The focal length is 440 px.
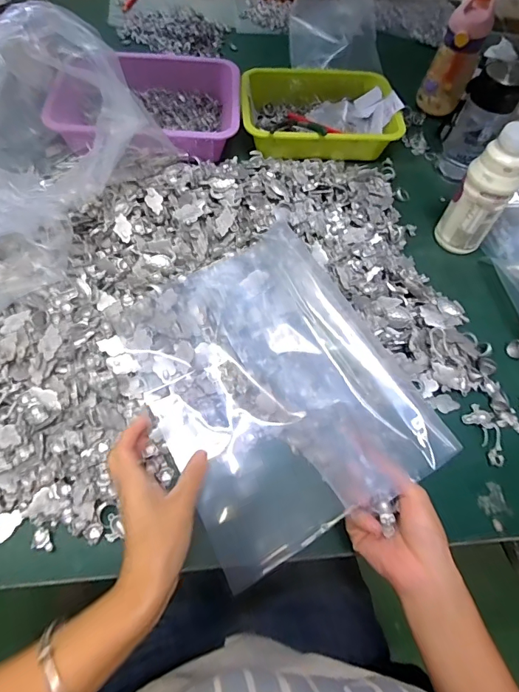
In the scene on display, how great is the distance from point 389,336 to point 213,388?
244 millimetres

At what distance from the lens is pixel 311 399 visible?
0.514 m

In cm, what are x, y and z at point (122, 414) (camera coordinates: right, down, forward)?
(-14.5, 7.0, 47.6)

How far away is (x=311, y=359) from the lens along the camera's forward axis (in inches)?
20.27

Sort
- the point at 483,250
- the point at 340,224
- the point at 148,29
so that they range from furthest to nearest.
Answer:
the point at 148,29
the point at 483,250
the point at 340,224

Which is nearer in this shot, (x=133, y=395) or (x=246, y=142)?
(x=133, y=395)

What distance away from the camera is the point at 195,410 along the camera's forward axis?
489mm

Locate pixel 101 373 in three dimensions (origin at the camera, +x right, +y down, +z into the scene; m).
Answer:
(-0.175, 0.027, 0.490)

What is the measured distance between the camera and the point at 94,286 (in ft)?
1.715

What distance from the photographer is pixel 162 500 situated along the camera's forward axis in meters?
0.363

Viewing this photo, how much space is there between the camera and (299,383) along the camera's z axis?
521 mm

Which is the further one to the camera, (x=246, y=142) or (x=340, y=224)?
(x=246, y=142)

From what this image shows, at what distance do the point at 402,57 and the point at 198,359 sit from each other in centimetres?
95.8

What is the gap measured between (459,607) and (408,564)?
4.7cm

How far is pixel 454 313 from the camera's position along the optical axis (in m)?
0.593

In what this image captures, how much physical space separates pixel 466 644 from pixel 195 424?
0.956 ft

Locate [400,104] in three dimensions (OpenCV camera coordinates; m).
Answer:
(0.240, -0.412, 0.703)

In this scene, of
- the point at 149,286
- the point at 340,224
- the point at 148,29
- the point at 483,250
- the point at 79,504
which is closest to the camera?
the point at 79,504

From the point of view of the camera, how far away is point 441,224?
65.7 cm

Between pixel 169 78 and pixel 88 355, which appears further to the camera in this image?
pixel 169 78

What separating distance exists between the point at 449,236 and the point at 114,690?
0.684m

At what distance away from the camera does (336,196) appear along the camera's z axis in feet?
2.054

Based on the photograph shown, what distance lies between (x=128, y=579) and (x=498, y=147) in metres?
0.603
